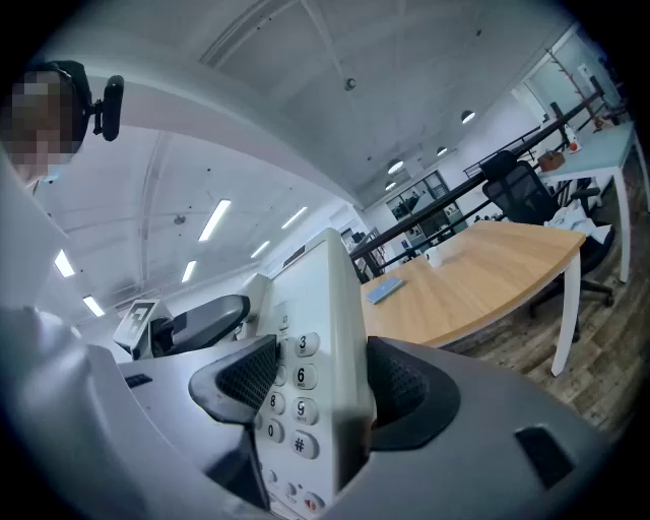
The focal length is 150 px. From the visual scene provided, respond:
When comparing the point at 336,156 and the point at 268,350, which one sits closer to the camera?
the point at 268,350

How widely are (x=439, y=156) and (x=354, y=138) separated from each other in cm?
483.4

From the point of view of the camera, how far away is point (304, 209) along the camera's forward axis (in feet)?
16.757

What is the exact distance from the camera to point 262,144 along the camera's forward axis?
1059mm

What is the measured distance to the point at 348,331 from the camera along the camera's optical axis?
7.6cm

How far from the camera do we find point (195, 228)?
3.219m

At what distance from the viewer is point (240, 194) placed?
11.137ft

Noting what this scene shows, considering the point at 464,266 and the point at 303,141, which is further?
the point at 303,141

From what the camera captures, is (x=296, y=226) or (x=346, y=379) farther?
(x=296, y=226)

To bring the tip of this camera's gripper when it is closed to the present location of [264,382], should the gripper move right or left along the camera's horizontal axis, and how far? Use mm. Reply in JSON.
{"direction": "left", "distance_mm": 27}

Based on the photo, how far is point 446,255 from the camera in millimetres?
718

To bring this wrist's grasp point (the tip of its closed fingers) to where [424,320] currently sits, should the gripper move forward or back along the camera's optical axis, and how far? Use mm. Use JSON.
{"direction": "forward", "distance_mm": 335}

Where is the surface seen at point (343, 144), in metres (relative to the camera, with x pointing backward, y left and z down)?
(-3.174, -0.500, -2.802)

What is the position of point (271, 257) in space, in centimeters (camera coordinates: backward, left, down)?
(-641.5, 221.4, -13.8)

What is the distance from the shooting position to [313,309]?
0.302ft

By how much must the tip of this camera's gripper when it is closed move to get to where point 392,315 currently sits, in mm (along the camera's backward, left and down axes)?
(-484, -298, 176)

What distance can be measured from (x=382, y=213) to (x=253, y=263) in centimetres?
606.3

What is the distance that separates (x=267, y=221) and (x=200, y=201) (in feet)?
8.945

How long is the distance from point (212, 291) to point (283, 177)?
438.7 centimetres

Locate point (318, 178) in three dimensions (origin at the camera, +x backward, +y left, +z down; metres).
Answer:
(-2.132, 0.070, -1.234)

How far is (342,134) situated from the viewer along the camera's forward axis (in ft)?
9.372

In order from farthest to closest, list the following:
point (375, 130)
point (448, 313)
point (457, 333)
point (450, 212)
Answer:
point (450, 212) → point (375, 130) → point (448, 313) → point (457, 333)

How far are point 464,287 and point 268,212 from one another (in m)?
5.356

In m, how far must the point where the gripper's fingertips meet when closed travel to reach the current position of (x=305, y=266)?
0.049

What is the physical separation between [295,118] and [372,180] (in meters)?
4.413

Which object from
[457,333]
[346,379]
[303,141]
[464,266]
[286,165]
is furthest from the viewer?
[303,141]

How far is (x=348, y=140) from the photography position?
3114mm
